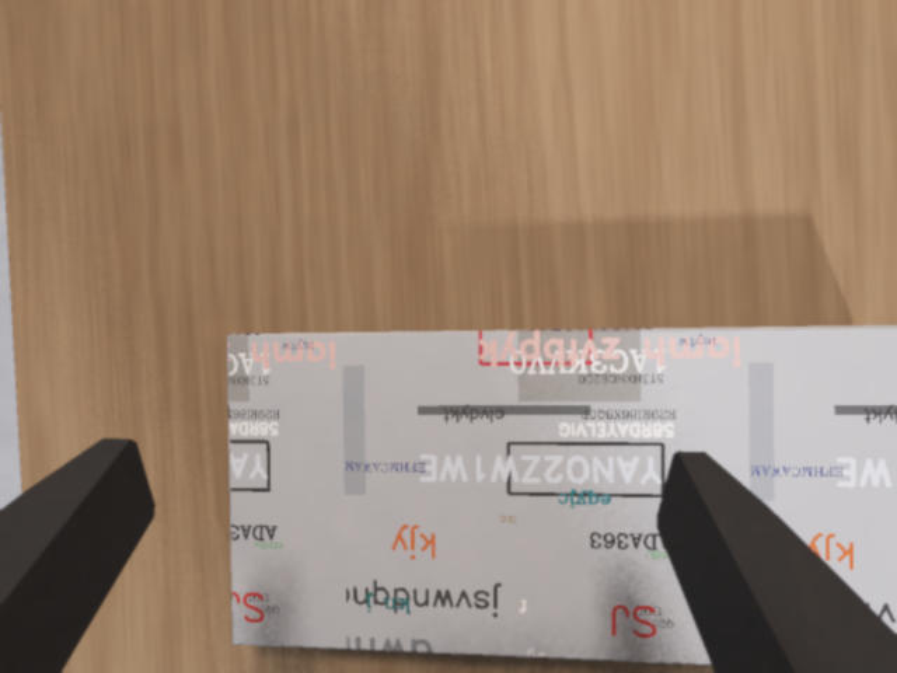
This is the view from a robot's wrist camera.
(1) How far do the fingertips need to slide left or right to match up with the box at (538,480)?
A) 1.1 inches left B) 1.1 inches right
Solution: B
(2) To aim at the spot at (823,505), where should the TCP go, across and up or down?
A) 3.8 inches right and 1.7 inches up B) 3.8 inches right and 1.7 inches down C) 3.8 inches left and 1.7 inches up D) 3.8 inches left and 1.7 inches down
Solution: B
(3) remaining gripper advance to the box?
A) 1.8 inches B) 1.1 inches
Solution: A
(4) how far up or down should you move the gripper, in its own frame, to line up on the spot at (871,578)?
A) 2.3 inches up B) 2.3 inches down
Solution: B
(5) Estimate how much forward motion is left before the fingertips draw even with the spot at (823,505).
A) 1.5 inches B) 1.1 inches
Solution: A
